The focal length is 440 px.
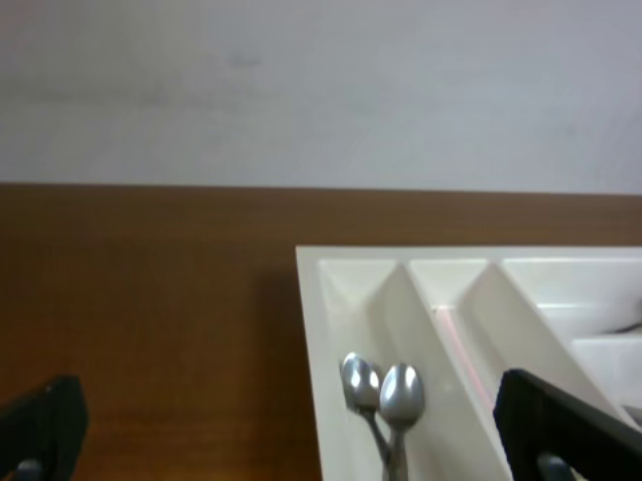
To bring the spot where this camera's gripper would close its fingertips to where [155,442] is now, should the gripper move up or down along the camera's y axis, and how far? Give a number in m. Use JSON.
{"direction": "down", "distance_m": 0.093}

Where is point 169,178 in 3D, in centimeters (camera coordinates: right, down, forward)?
(-21.2, -8.7, 59.4)

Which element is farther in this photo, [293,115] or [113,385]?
[293,115]

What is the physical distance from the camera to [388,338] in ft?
1.198

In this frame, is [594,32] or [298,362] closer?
[298,362]

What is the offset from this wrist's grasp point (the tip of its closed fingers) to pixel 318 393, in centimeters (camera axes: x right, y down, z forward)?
(0.5, 5.4, 15.3)

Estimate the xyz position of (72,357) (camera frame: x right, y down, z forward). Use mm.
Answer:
(-189, 89, 317)

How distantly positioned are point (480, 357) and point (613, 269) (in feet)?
0.528

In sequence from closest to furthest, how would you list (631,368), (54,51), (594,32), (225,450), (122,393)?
(225,450), (122,393), (631,368), (54,51), (594,32)

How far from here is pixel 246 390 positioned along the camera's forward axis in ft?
1.002

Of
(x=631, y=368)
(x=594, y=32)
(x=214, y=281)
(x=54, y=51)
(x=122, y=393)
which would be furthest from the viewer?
(x=594, y=32)

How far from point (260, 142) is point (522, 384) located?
537mm

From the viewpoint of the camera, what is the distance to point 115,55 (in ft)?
1.695

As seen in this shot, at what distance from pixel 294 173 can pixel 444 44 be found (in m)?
0.250

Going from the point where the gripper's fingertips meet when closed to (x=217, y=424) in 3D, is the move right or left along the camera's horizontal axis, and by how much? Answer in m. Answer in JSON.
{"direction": "left", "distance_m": 0.061}

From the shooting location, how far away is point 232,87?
54.9cm

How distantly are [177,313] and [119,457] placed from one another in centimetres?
13.6

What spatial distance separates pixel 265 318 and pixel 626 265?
0.328m

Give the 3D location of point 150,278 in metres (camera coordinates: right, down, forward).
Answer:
(-0.166, 0.037, 0.412)

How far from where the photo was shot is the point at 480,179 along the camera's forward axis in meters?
0.642

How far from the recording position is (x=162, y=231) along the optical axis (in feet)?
1.608

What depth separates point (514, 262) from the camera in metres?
0.392

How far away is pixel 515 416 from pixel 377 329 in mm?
286

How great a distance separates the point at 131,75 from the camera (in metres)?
0.529

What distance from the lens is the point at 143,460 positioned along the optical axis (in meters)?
0.253

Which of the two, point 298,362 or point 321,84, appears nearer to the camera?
point 298,362

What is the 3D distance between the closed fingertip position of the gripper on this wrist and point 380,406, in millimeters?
217
